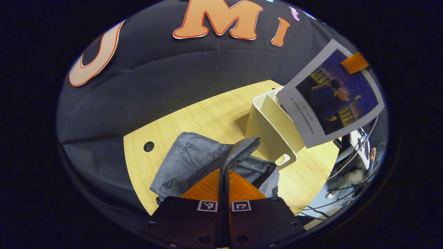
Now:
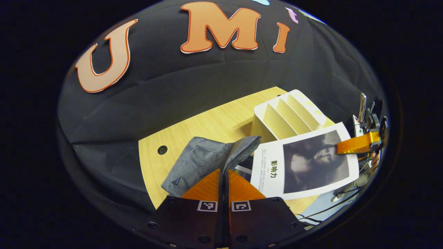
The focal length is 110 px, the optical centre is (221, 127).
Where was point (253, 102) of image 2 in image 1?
[247, 95]
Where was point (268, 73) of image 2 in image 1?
[263, 65]
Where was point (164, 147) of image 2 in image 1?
[151, 143]
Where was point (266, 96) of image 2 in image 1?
[260, 89]
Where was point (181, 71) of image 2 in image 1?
[171, 57]
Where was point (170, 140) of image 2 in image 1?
[156, 136]
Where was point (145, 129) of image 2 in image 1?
[130, 124]
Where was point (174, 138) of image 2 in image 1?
[162, 133]
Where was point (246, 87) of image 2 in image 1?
[240, 78]
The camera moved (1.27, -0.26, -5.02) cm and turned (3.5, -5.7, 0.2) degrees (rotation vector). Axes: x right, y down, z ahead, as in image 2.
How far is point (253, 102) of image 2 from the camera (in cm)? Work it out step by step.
Match in image 1: (247, 95)
Lens distortion: too large to triangulate
Depth by eye ≈ 70.8 cm
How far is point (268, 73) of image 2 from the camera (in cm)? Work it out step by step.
Match in image 1: (263, 65)
Lens distortion: too large to triangulate
Depth by eye ≈ 64.0 cm
